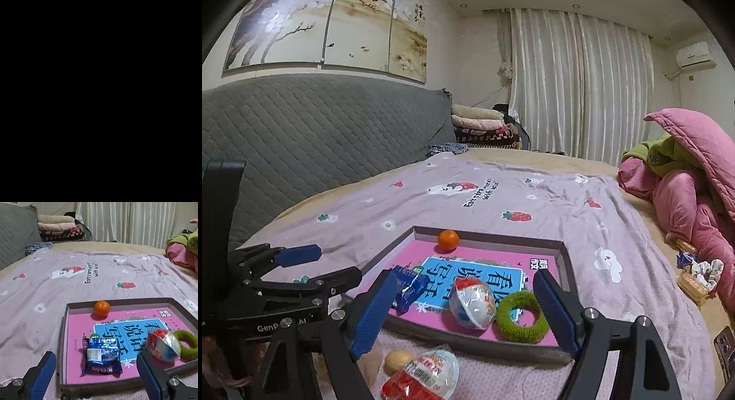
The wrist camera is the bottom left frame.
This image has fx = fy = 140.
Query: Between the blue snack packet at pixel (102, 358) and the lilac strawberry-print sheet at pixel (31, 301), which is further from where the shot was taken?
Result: The lilac strawberry-print sheet.
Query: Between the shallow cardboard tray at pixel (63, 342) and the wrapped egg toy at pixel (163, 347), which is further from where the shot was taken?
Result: The shallow cardboard tray.
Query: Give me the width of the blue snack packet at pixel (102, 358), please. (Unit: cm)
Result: 5.4 cm.
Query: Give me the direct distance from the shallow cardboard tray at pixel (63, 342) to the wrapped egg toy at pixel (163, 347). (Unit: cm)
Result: 17.0 cm.
